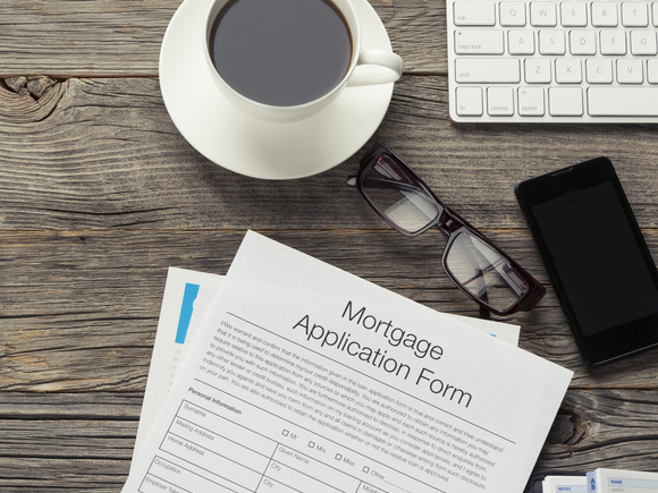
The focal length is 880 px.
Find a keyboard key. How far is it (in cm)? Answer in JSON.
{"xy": [488, 70], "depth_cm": 54.0}
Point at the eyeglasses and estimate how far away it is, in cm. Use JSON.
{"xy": [461, 236], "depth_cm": 53.4}
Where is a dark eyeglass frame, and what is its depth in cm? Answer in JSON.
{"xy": [449, 229], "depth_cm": 53.6}
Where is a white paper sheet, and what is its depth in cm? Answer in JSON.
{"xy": [184, 329], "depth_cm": 53.3}
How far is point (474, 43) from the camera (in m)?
0.54
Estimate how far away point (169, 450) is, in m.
0.52
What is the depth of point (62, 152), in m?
0.55
